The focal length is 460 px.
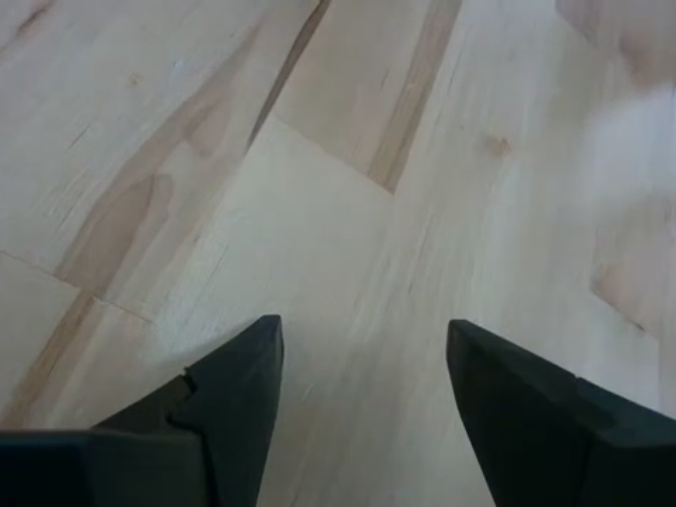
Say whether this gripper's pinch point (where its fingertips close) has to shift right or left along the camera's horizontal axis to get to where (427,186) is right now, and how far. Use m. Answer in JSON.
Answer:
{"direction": "right", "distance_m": 0.022}

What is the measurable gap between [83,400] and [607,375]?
6.76 inches

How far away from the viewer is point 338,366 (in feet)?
0.388

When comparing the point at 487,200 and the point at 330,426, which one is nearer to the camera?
the point at 330,426

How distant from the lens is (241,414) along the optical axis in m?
0.073

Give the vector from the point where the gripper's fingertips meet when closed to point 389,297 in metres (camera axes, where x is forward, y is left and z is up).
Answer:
(0.022, -0.008, 0.008)

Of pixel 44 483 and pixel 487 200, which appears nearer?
pixel 44 483

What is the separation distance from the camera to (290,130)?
0.128 m

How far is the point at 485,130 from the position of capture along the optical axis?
17.0 cm

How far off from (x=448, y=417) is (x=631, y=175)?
15.5cm

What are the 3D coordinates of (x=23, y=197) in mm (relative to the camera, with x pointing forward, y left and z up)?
(92, 65, 12)

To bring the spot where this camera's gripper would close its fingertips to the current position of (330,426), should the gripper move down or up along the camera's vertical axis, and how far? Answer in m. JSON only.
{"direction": "down", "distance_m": 0.023}

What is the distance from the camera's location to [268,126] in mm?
125

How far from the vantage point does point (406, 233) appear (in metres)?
0.140

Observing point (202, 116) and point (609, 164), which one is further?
point (609, 164)

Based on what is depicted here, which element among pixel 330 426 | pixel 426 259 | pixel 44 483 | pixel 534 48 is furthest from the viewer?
pixel 534 48

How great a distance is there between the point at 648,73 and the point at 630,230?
4.13 inches

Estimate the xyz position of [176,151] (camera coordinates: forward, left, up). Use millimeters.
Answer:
(111, 40, 25)

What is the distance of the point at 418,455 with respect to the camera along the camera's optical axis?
124 mm

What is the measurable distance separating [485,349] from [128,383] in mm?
73

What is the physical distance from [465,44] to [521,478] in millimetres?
156

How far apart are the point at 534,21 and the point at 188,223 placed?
0.602ft

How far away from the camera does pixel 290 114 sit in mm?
130

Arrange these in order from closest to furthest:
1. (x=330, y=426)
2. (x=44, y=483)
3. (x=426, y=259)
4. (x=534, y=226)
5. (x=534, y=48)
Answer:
(x=44, y=483)
(x=330, y=426)
(x=426, y=259)
(x=534, y=226)
(x=534, y=48)

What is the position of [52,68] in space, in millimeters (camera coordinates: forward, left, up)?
(101, 65, 42)

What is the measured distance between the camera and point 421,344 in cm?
13.3

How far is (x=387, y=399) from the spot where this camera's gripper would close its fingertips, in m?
0.024
